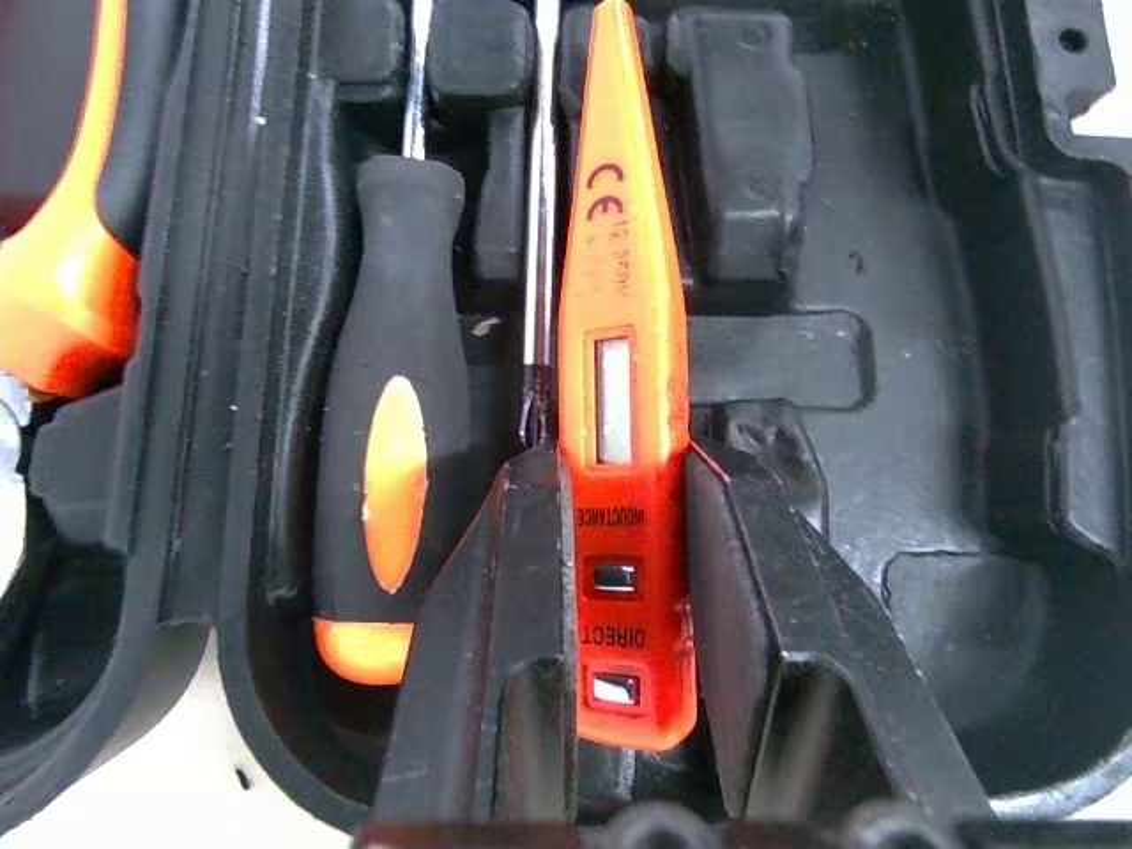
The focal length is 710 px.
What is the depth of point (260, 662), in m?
0.098
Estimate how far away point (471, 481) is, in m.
0.108
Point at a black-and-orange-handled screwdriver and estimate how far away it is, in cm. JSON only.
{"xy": [391, 478], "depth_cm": 10.3}
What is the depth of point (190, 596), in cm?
9.9
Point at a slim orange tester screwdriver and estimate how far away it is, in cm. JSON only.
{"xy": [619, 356], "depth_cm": 9.5}
